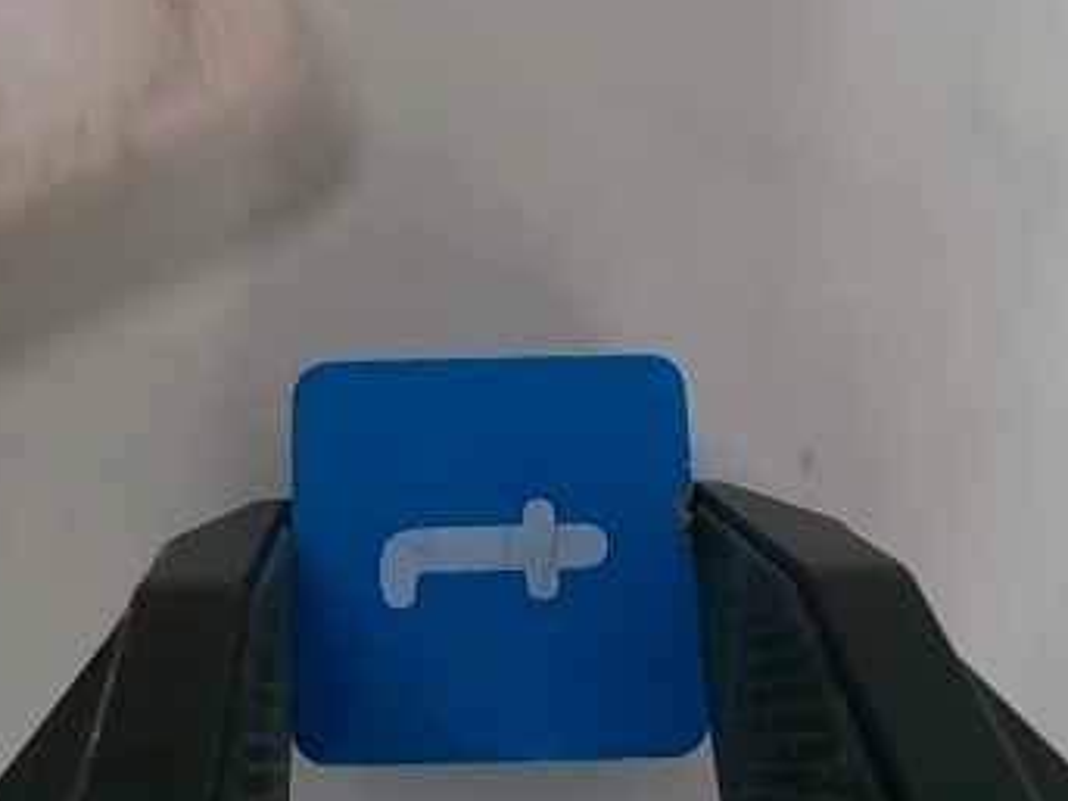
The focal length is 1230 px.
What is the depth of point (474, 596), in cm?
9.2
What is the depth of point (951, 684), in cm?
6.7
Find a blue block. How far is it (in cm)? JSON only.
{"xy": [493, 556], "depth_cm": 9.3}
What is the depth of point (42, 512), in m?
0.105
